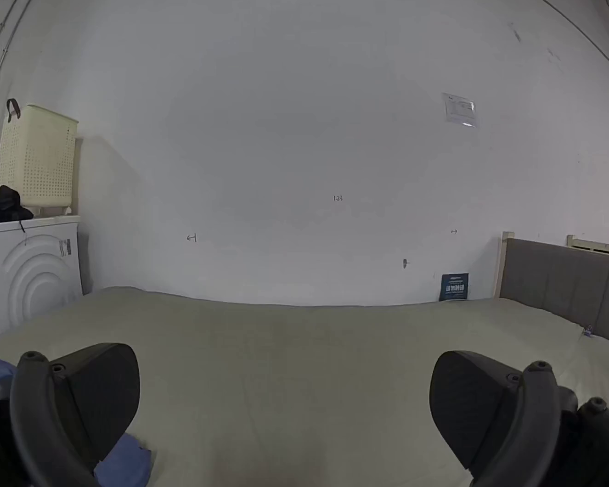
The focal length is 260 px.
The z-distance from the camera to the spot at (480,193) is 1156 mm.
In camera coordinates, the spot at (135,166) has a depth of 1025 mm.
The spot at (117,37) appears at a camera distance of 891 mm.
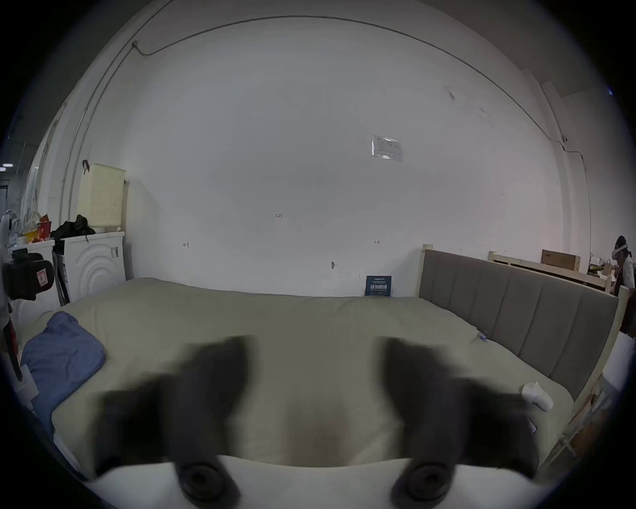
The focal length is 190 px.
The z-distance from the camera to the spot at (395,190) is 1103 mm.
In camera coordinates, the spot at (321,291) has a depth of 1150 mm.
The spot at (430,273) appears at a camera distance of 991 mm.
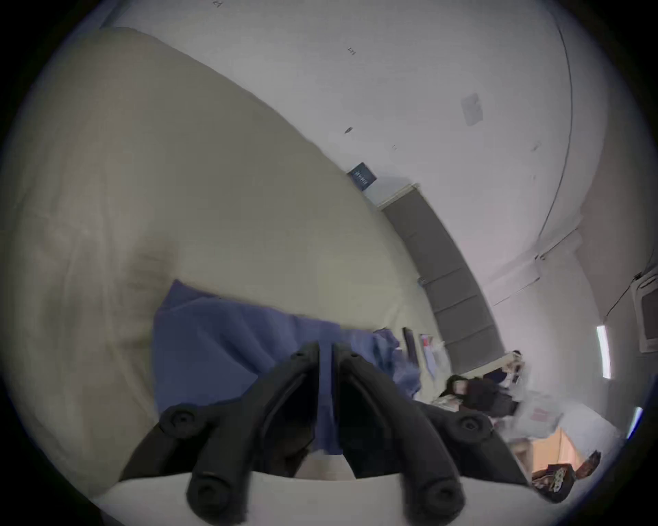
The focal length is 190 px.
The z-distance from the camera to the spot at (379,172) is 1133 mm.
In camera coordinates, the spot at (397,245) has a depth of 936 mm.
The spot at (340,314) appears at a camera distance of 305 mm.
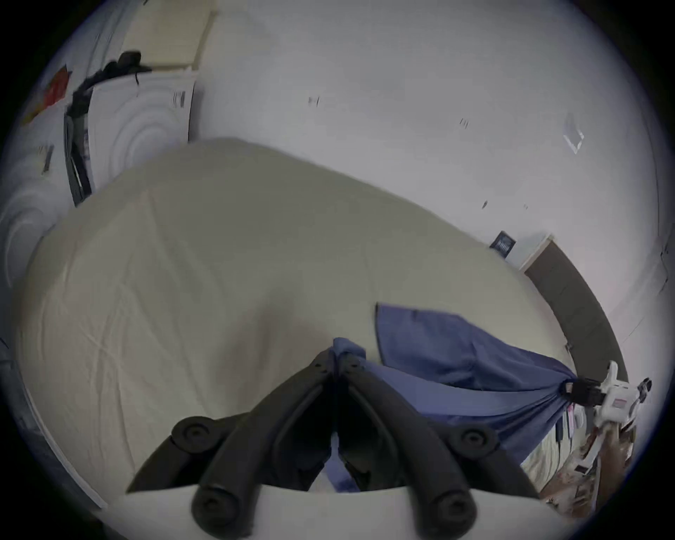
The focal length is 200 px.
The z-distance from the camera to the spot at (295,351) is 243 mm.
In camera coordinates, the spot at (475,295) has a depth of 526 mm.
The spot at (292,299) appears at a camera distance of 297 mm.
